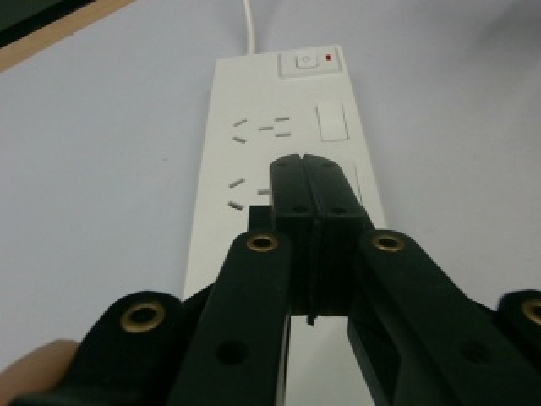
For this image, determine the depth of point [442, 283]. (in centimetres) It's roughly 6.6 centimetres from the lens.
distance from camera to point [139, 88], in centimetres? About 28.6 centimetres.
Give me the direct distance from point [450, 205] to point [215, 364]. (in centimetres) It's about 16.7 centimetres.
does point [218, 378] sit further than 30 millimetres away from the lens yes
